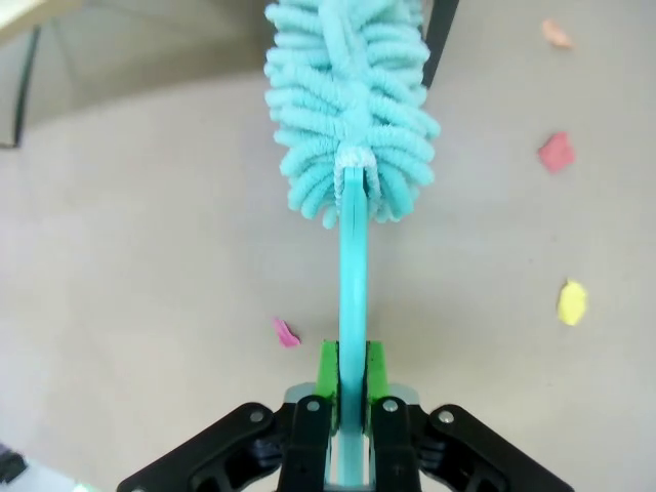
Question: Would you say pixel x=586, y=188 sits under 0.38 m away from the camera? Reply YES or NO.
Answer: YES

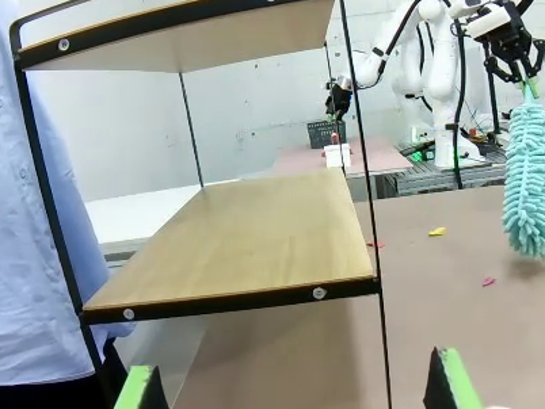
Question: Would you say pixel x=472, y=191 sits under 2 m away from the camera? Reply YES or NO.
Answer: YES

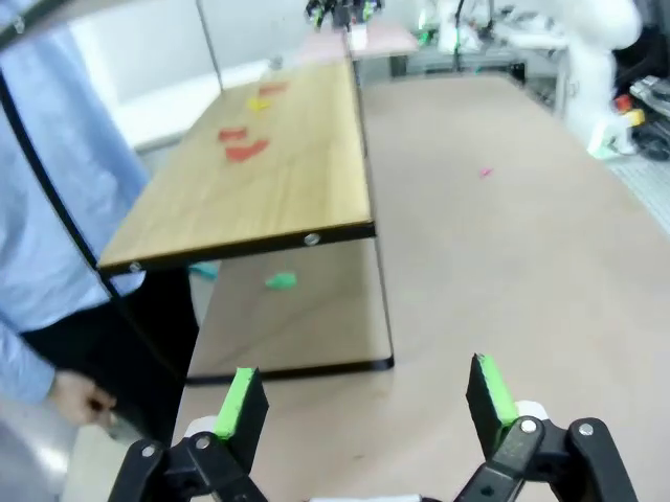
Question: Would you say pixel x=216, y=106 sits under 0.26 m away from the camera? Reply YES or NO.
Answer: NO

